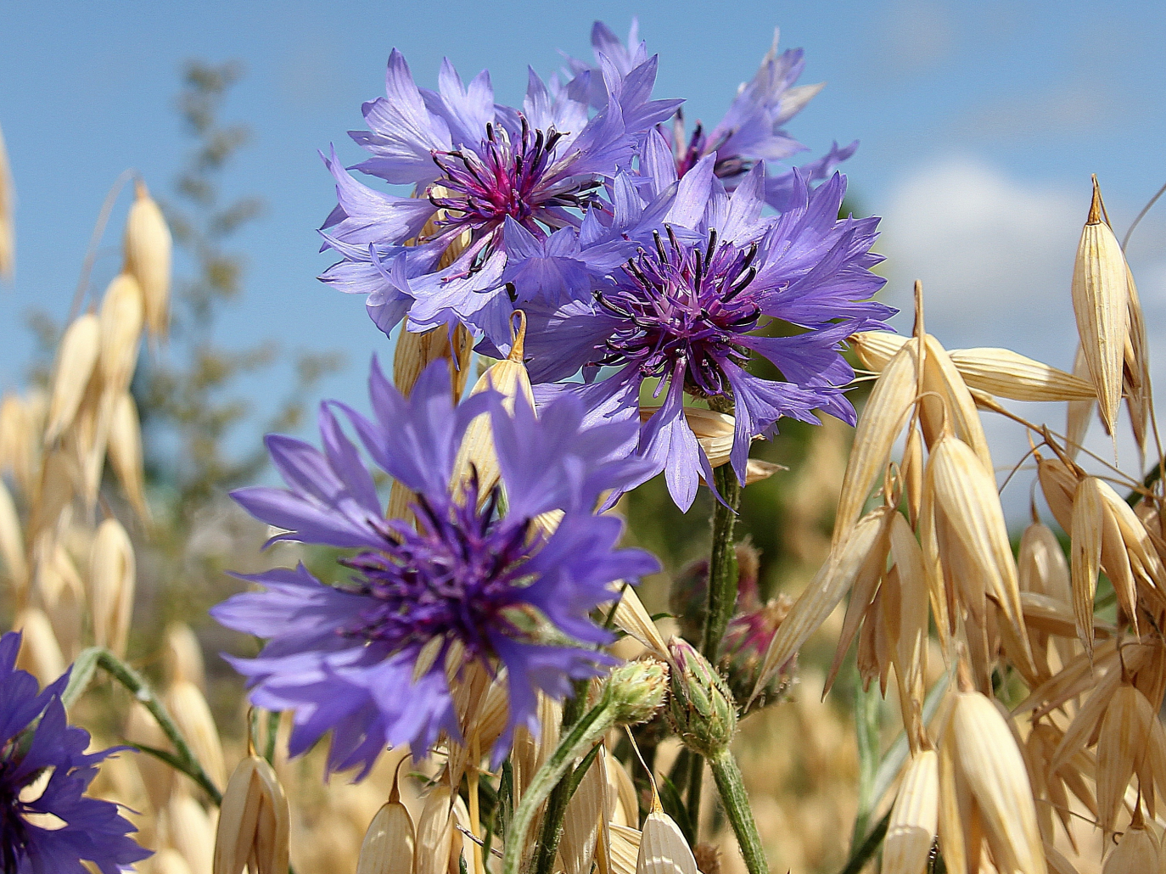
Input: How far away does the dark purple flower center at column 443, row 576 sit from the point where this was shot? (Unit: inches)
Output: Roughly 5.3 inches from the viewpoint.
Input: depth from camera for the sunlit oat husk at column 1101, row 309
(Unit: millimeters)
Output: Around 161 millimeters.
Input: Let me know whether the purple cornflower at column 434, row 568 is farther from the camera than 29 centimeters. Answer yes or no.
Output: No.
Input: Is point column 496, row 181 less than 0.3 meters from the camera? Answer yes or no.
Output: Yes.
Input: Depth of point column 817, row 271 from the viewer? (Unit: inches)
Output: About 6.6 inches from the camera.
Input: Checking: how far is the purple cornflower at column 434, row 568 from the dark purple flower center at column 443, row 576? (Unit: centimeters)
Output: I get 0.1 centimeters.
